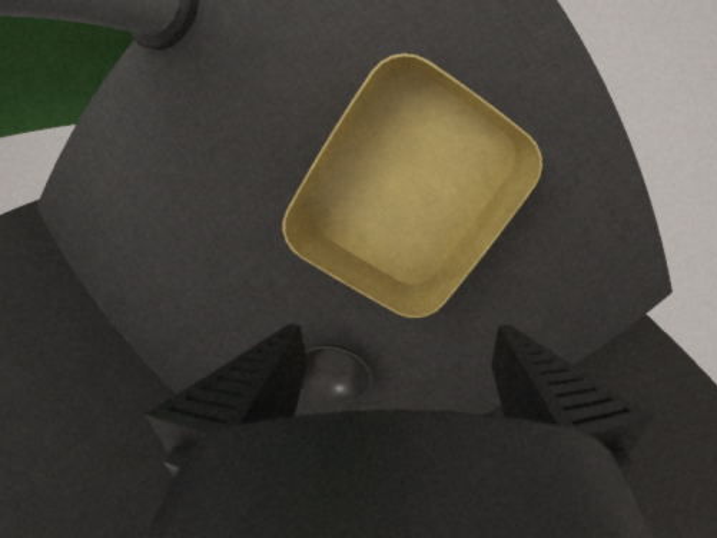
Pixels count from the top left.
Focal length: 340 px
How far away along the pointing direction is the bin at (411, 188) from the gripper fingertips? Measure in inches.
I'd say 9.7 in.
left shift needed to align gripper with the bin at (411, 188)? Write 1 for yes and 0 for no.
0
